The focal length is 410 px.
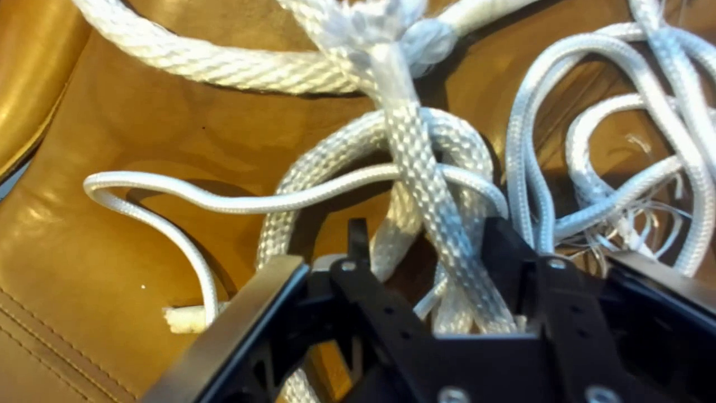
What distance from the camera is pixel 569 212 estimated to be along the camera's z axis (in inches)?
7.27

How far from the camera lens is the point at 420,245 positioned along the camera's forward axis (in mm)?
195

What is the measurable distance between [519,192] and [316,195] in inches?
3.47

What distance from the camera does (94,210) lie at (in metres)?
0.224

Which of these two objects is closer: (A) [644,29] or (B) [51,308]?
(A) [644,29]

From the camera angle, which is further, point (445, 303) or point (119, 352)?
point (119, 352)

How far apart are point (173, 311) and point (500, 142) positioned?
18.3cm

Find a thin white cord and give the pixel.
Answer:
(246, 205)

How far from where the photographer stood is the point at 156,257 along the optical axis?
0.219 meters

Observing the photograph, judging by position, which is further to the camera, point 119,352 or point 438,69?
point 119,352

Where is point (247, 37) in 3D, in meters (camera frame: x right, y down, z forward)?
(-0.053, -0.079, 0.199)

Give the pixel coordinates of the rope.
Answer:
(410, 140)

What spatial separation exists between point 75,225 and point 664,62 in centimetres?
29.2

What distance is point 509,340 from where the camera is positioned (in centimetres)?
8.9

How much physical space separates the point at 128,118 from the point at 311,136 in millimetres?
102

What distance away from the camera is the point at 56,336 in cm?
21.1

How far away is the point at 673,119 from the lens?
164 millimetres

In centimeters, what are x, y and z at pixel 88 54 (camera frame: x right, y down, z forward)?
(-14.4, -7.8, 21.9)

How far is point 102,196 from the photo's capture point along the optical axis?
8.45 inches
